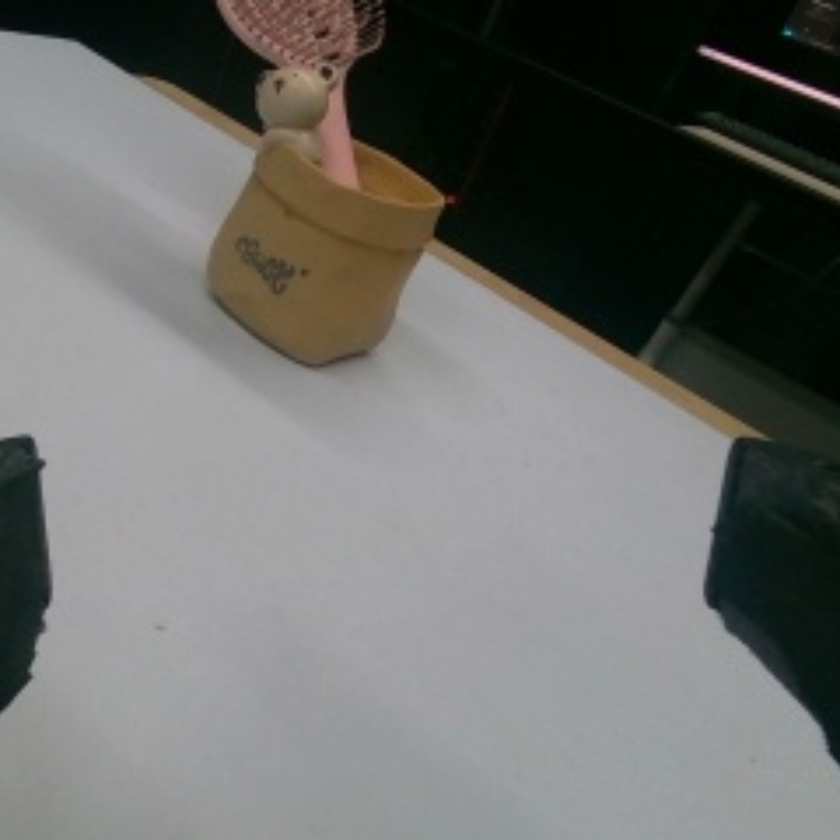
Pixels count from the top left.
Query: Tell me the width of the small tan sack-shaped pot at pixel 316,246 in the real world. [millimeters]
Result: It measures about 76 millimeters.
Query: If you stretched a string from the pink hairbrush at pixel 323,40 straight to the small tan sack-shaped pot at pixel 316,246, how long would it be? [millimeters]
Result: Roughly 92 millimeters in a straight line.
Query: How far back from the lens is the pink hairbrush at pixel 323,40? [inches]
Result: About 12.3 inches from the camera.
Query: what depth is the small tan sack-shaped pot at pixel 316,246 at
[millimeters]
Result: It's roughly 292 millimeters from the lens.
